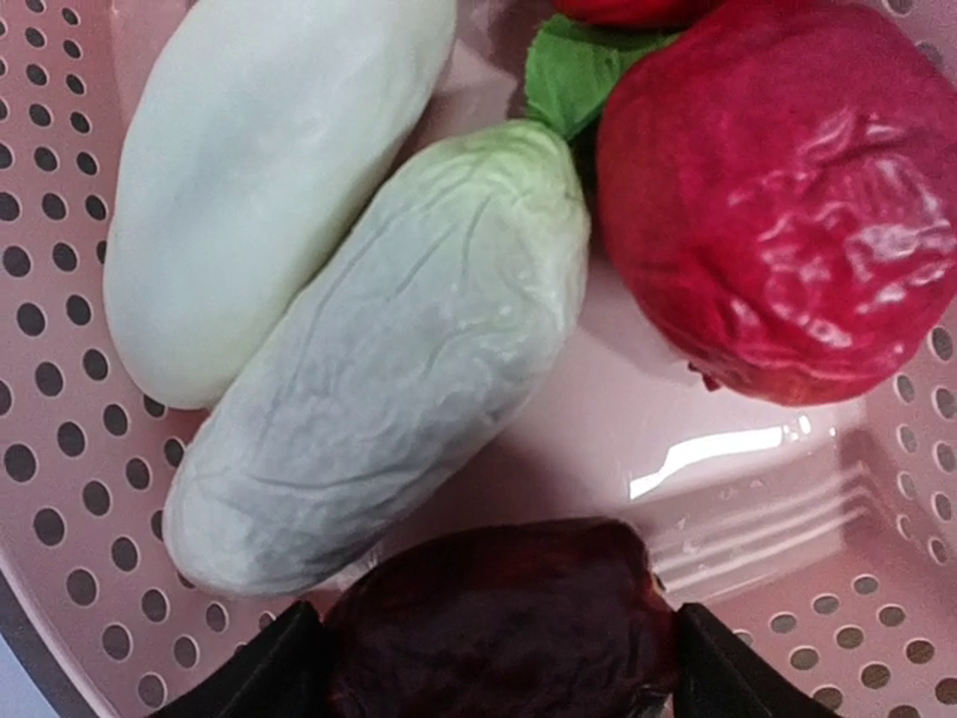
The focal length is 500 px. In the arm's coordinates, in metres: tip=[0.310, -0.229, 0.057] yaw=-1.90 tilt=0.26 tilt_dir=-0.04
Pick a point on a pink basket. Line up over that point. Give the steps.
Pink basket: pixel (805, 522)
Going straight down, the gripper lands at: (496, 634)
Error right in the picture ≈ 0.093 m
Error up in the picture ≈ -0.001 m
Picture right, in the arm's axes = (cos(yaw), sin(yaw)) = (cos(-1.90), sin(-1.90)) = (-0.323, -0.946)
Picture up, in the arm's axes = (-sin(yaw), cos(yaw)) = (0.946, -0.323)
Move = error right * picture right + error up * picture up = 0.093 * (-0.323, -0.946) + (-0.001) * (0.946, -0.323) = (-0.031, -0.088) m
Goal = tip + move = (0.310, -0.229) + (-0.031, -0.088) = (0.279, -0.317) m
Distance to move = sqrt((-0.031)^2 + (-0.088)^2) = 0.093 m
Already lined up (within 0.02 m)? 0.093 >= 0.02, so no
